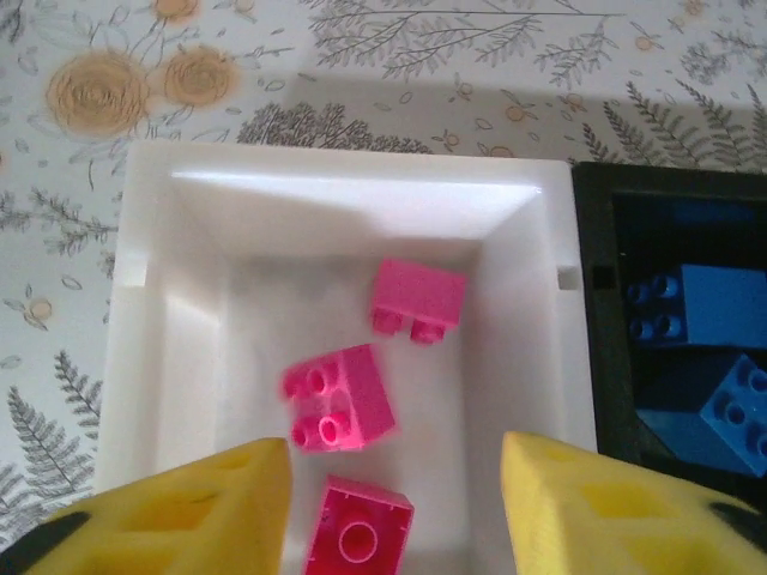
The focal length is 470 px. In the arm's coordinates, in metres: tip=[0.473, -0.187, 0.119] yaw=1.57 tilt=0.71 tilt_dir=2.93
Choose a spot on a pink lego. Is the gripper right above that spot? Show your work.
Pink lego: at (363, 526)
Spot straight below the gripper: (363, 437)
Offset right in the picture ~ 0.001 m
Offset up in the picture ~ -0.030 m
Picture right, in the arm's axes = (cos(yaw), sin(yaw)) = (cos(1.57), sin(1.57)) = (0.001, 1.000)
Picture up, in the arm's axes = (-sin(yaw), cos(yaw)) = (-1.000, 0.001)
Move = offset right * picture right + offset up * picture up = 0.001 * (0.001, 1.000) + (-0.030) * (-1.000, 0.001) = (0.030, 0.001) m
New position = tip + move = (0.473, -0.187) + (0.030, 0.001) = (0.503, -0.186) m
Length of the move = sqrt(0.030**2 + 0.001**2) = 0.030 m
Lined up (within 0.02 m)? 0.030 >= 0.02, so no
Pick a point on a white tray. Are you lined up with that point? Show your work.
White tray: at (252, 246)
Spot straight below the gripper: (363, 437)
Offset right in the picture ~ -0.041 m
Offset up in the picture ~ 0.070 m
Picture right, in the arm's axes = (cos(yaw), sin(yaw)) = (cos(1.57), sin(1.57)) = (0.001, 1.000)
Picture up, in the arm's axes = (-sin(yaw), cos(yaw)) = (-1.000, 0.001)
Move = offset right * picture right + offset up * picture up = -0.041 * (0.001, 1.000) + 0.070 * (-1.000, 0.001) = (-0.070, -0.041) m
New position = tip + move = (0.473, -0.187) + (-0.070, -0.041) = (0.403, -0.228) m
Length of the move = sqrt((-0.070)**2 + (-0.041)**2) = 0.081 m
Lined up (within 0.02 m)? 0.081 >= 0.02, so no
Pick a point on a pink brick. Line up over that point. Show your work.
Pink brick: at (422, 294)
Spot straight below the gripper: (363, 437)
Offset right in the picture ~ 0.021 m
Offset up in the picture ~ 0.049 m
Picture right, in the arm's axes = (cos(yaw), sin(yaw)) = (cos(1.57), sin(1.57)) = (0.001, 1.000)
Picture up, in the arm's axes = (-sin(yaw), cos(yaw)) = (-1.000, 0.001)
Move = offset right * picture right + offset up * picture up = 0.021 * (0.001, 1.000) + 0.049 * (-1.000, 0.001) = (-0.049, 0.021) m
New position = tip + move = (0.473, -0.187) + (-0.049, 0.021) = (0.424, -0.166) m
Length of the move = sqrt((-0.049)**2 + 0.021**2) = 0.053 m
Lined up before moving (within 0.02 m)? 0.053 >= 0.02, so no
